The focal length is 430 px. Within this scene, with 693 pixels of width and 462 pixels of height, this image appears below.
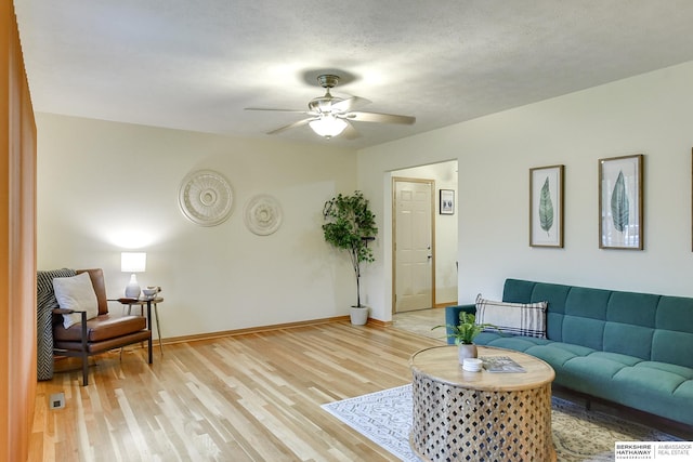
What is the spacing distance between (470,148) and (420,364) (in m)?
3.04

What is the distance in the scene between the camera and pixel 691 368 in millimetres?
2957

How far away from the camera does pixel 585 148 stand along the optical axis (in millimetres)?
3928

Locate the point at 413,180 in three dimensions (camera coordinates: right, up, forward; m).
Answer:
(1.11, 0.85, 7.21)

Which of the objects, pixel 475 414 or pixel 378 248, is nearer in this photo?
pixel 475 414

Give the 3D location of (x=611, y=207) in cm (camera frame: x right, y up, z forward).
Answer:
(227, 20, 372)

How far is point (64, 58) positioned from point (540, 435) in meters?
4.02

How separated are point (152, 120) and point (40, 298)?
2.19 metres

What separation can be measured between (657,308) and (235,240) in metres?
4.60

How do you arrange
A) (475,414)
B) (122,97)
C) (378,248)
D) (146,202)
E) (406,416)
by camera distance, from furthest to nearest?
(378,248)
(146,202)
(122,97)
(406,416)
(475,414)

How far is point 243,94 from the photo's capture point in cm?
400

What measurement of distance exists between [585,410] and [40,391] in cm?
448

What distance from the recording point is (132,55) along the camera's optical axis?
3096mm

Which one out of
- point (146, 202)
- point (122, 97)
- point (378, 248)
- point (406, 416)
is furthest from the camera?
point (378, 248)

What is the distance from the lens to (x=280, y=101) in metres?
4.21

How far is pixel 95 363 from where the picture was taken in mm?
4547

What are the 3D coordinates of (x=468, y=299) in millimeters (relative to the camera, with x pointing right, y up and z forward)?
(1401, -785, 4984)

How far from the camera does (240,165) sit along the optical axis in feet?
19.2

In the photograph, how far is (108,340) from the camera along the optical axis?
4.11m

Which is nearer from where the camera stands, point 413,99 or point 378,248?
point 413,99

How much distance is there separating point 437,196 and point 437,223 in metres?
0.47

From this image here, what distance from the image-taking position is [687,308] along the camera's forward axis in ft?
10.2

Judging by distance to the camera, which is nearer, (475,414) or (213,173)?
(475,414)
